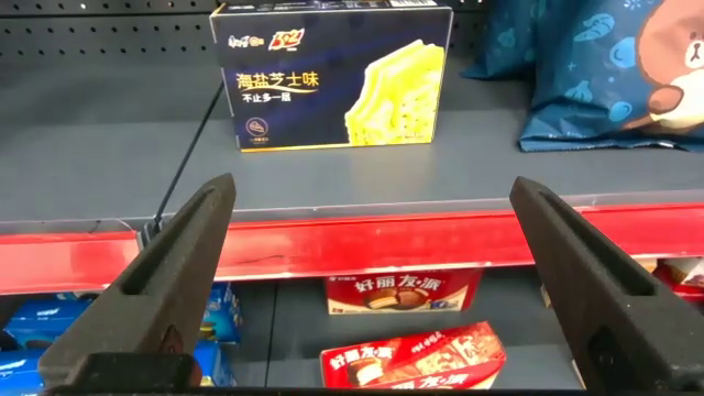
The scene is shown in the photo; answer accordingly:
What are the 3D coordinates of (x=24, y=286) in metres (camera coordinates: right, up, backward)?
(-0.231, -0.064, -0.253)

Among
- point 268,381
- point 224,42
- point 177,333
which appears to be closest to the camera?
point 177,333

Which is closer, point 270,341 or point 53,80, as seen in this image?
point 53,80

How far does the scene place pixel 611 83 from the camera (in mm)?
270

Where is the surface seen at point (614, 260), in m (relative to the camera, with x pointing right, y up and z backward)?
(0.064, -0.015, -0.086)

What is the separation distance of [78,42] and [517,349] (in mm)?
783

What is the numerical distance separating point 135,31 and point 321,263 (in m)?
0.41

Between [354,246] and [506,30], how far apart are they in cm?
31.1

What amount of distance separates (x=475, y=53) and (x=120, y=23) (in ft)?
1.56

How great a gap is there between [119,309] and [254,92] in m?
0.24

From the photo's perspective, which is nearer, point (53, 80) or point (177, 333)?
point (177, 333)

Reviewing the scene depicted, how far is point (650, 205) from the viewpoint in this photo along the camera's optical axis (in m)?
0.26

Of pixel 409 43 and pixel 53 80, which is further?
pixel 53 80

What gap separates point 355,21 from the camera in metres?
0.27

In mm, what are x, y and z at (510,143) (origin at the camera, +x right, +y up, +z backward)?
(145, 48, -321)

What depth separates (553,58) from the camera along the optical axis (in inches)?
12.15

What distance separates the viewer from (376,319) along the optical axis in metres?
0.64

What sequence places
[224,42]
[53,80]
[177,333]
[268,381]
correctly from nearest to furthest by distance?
1. [177,333]
2. [224,42]
3. [53,80]
4. [268,381]

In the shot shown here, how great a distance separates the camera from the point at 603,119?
0.28 metres

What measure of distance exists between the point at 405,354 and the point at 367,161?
32.1 cm

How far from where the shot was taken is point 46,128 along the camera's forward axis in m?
0.35

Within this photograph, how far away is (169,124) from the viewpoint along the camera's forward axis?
1.153 ft

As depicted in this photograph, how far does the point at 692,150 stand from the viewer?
29.5 cm
